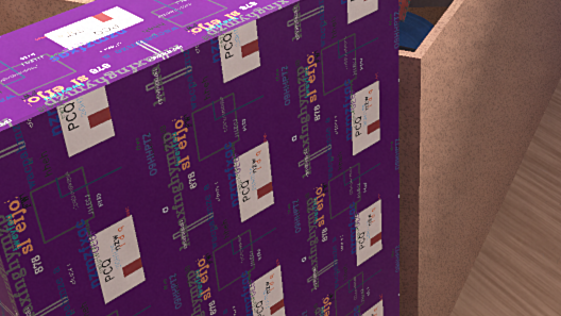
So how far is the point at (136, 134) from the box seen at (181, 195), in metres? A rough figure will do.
0.03 meters
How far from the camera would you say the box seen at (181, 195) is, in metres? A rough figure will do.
0.33 meters
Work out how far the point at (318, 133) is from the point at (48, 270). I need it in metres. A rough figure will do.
0.12 meters
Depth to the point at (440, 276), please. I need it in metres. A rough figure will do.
0.54 meters
